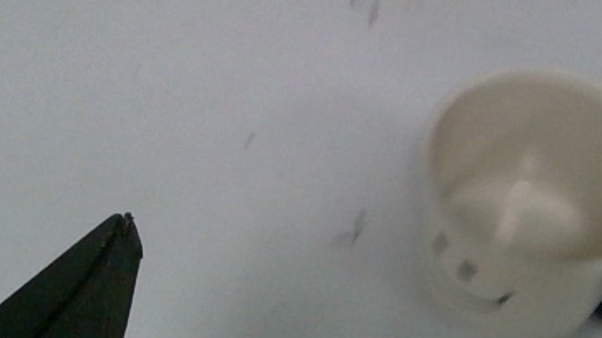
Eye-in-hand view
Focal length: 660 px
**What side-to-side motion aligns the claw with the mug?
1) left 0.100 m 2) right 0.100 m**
2) right 0.100 m

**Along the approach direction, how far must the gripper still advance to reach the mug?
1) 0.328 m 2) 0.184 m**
2) 0.184 m

